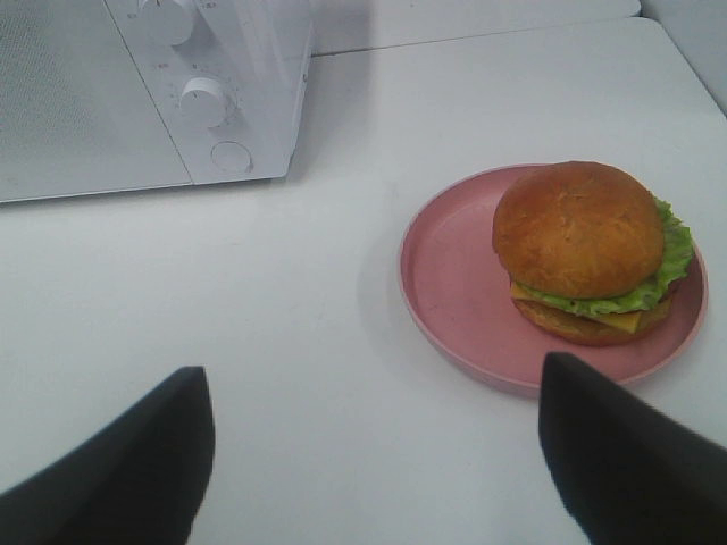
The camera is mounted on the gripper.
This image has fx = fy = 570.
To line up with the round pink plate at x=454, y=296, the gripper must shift right.
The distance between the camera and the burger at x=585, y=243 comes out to 33.2 centimetres.
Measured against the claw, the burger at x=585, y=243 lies right.
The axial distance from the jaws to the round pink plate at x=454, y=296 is 28.3 centimetres.
